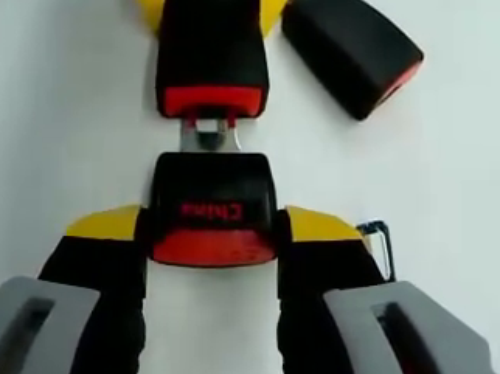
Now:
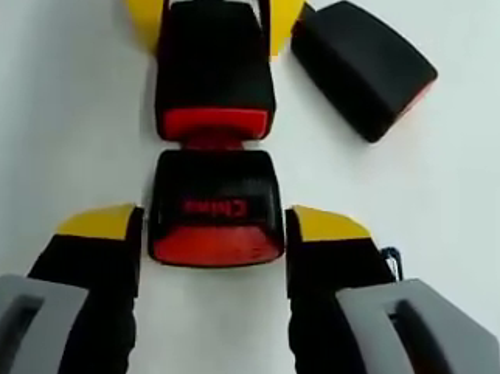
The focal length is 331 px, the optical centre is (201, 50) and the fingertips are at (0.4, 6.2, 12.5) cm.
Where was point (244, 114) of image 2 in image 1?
[240, 92]
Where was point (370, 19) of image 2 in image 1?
[358, 2]
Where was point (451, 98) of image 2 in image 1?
[439, 82]
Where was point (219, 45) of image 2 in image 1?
[217, 27]
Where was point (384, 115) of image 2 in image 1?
[371, 93]
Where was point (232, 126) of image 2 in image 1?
[228, 104]
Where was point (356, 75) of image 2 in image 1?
[343, 54]
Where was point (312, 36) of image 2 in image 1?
[302, 18]
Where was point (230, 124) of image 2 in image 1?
[226, 102]
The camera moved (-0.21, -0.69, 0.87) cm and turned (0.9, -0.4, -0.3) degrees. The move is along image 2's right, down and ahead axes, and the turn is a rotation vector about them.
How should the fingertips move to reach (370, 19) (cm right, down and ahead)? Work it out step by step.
In image 1: (358, 2)
Lens distortion: too large to triangulate
Depth by eye ≈ 17.1 cm
Right of the camera ≈ 9.6 cm
Down from the camera ≈ -1.8 cm
Offset = (right, down, depth) - fingertips = (9.6, -1.8, 17.1) - (0.4, 6.2, 12.5) = (9.2, -8.0, 4.6) cm
If I closed now, would that point be between the fingertips? no
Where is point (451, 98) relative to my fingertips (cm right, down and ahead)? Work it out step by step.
In image 1: (439, 82)
Lens distortion: too large to triangulate
Depth by eye ≈ 17.0 cm
Right of the camera ≈ 16.3 cm
Down from the camera ≈ 3.1 cm
Offset = (right, down, depth) - fingertips = (16.3, 3.1, 17.0) - (0.4, 6.2, 12.5) = (15.9, -3.1, 4.5) cm
If I closed now, would that point be between the fingertips? no
